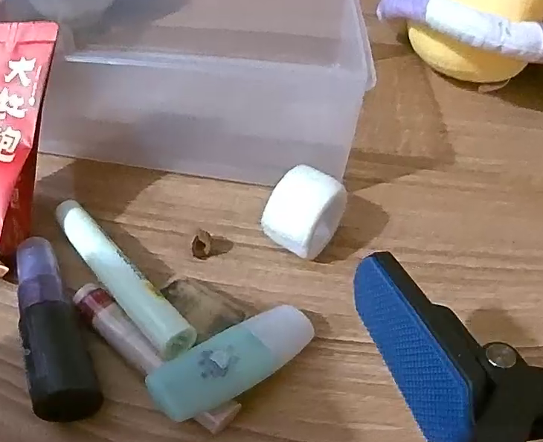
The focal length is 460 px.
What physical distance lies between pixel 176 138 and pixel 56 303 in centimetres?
11.3

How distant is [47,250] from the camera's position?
19.5 cm

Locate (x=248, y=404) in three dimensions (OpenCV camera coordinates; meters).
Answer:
(-0.006, 0.073, 0.173)

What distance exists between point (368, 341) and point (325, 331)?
0.79 inches

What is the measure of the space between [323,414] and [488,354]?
0.345ft

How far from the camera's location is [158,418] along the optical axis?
0.164 meters

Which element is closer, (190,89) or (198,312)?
(198,312)

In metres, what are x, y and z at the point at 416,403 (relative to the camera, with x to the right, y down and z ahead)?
(0.031, 0.038, 0.087)

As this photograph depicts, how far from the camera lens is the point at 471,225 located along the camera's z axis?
0.247m

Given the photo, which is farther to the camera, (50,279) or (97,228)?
(97,228)

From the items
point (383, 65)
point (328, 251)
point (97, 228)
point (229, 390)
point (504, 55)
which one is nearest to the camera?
point (229, 390)

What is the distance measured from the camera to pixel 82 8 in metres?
0.339

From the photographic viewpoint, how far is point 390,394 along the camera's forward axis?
17.9cm

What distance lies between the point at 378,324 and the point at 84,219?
0.513ft

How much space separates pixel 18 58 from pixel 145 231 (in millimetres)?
114

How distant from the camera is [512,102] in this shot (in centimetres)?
34.1

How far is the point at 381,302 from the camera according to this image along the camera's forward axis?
10.6 centimetres

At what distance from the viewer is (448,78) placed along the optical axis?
0.362 metres

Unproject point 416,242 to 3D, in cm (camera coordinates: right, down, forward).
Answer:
(7.7, 1.4, 23.7)

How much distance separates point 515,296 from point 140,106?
0.724 ft

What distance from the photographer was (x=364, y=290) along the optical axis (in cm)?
11.5

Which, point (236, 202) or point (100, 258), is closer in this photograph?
point (100, 258)

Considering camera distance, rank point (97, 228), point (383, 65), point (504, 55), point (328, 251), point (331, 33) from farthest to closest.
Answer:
point (383, 65), point (331, 33), point (504, 55), point (328, 251), point (97, 228)
